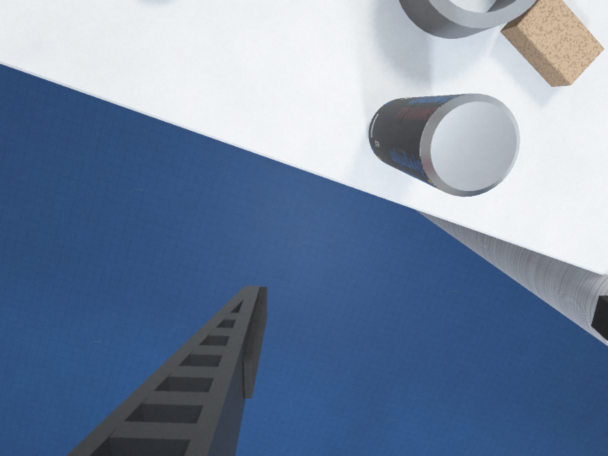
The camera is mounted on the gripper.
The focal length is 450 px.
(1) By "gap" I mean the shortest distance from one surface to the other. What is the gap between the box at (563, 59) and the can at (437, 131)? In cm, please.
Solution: 7.8
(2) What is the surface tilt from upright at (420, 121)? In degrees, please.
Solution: 0
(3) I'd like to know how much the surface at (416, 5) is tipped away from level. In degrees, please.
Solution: 90
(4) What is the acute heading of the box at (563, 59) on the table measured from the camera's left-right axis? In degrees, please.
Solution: 40
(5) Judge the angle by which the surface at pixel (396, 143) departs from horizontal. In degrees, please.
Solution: 90
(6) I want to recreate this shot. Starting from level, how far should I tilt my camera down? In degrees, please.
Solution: 74
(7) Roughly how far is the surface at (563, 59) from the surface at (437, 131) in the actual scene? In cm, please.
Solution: 17.6
